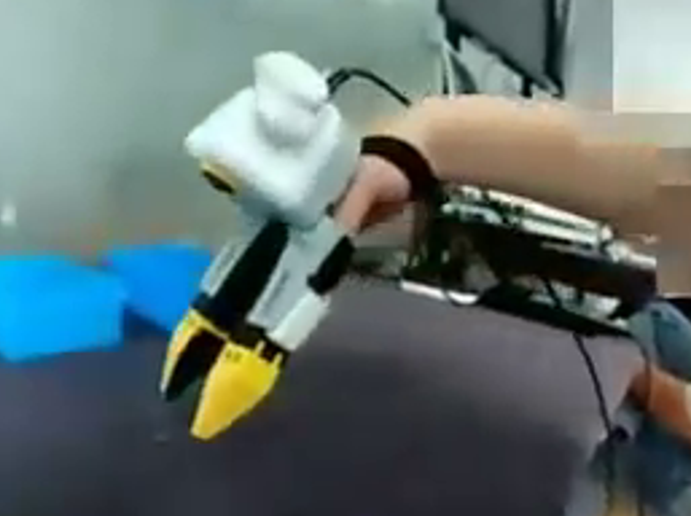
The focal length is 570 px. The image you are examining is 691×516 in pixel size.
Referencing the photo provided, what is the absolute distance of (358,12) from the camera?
1231mm

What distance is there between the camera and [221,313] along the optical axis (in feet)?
1.087

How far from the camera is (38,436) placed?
0.923 ft

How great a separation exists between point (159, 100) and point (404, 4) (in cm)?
81.9

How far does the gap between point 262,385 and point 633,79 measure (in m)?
3.731

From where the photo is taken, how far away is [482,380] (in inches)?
20.00

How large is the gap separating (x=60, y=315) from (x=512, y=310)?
0.599 meters

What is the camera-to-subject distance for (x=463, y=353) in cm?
57.9

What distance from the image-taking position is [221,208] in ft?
3.280

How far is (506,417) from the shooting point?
1.404 feet

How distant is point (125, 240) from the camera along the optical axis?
33.21 inches

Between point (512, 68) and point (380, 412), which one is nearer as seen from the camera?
point (380, 412)

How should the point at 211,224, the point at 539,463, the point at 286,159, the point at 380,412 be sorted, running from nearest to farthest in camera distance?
the point at 286,159
the point at 539,463
the point at 380,412
the point at 211,224

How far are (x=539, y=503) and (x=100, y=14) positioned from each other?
0.801 meters

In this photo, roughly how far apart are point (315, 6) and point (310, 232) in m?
0.953

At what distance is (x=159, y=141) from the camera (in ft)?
2.823

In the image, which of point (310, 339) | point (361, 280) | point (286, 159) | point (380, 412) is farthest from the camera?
point (361, 280)

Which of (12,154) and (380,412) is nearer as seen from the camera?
(380,412)

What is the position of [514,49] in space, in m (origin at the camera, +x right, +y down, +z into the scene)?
(0.348, -0.389, 1.021)

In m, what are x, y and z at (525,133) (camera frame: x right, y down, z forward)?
(0.113, -0.074, 0.330)

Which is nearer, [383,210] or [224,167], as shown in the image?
[224,167]

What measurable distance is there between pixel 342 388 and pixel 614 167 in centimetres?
26.0

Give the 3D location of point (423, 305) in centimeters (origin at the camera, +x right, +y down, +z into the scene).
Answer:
(10.7, 6.1, 76.6)
